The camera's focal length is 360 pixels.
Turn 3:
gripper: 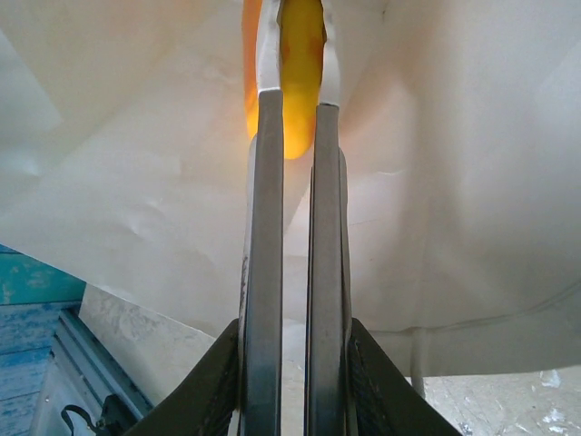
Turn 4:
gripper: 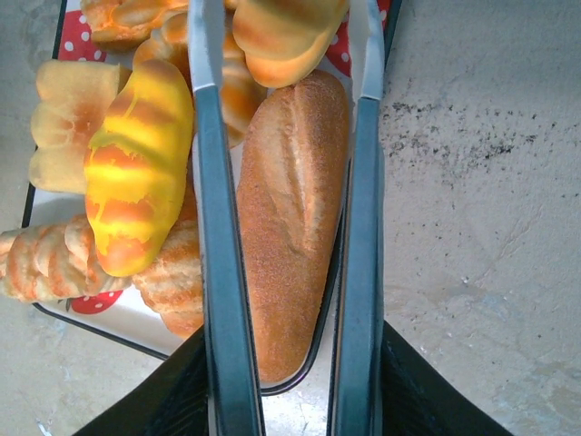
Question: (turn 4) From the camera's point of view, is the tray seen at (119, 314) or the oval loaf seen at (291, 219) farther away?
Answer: tray

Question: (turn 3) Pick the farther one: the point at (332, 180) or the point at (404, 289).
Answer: point at (404, 289)

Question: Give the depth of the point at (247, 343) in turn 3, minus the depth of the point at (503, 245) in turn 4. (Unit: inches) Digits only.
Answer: -5.6

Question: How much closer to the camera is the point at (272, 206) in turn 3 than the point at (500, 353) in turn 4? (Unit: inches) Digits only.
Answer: 5.1

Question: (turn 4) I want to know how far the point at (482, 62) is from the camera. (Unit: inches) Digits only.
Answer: 8.7

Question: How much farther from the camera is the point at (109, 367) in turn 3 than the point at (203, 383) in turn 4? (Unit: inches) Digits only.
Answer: 15.3

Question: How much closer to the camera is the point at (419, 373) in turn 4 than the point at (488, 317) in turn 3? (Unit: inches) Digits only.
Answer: 5.3

